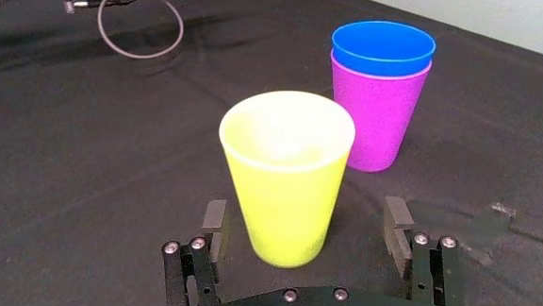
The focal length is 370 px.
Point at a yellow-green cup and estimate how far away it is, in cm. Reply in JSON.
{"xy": [287, 176], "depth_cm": 15.0}
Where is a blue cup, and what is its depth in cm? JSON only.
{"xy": [384, 47], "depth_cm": 26.3}
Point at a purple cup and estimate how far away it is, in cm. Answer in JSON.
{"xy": [381, 122], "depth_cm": 23.4}
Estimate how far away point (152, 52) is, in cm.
43.8
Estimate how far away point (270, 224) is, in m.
0.177
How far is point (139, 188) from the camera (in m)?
0.258
